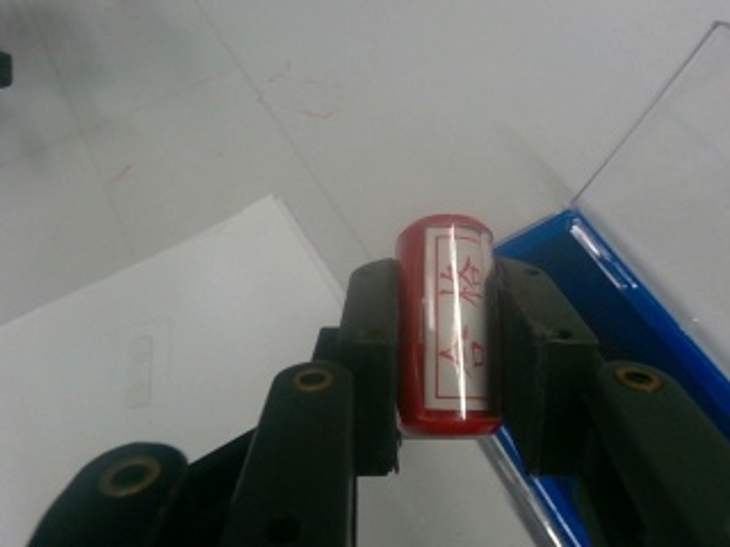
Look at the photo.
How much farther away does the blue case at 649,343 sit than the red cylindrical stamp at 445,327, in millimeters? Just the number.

86

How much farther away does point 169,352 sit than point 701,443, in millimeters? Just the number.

152

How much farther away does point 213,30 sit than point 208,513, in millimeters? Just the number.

243

